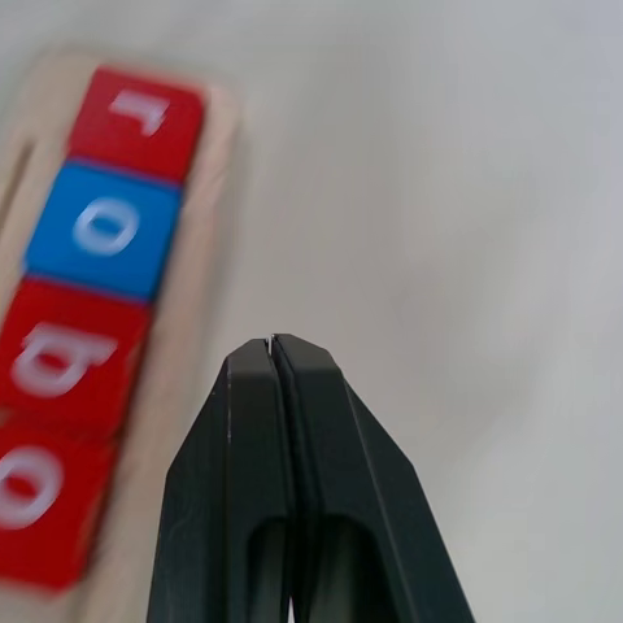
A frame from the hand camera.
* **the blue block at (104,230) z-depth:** 12.7 cm
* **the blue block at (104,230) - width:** 3.2 cm
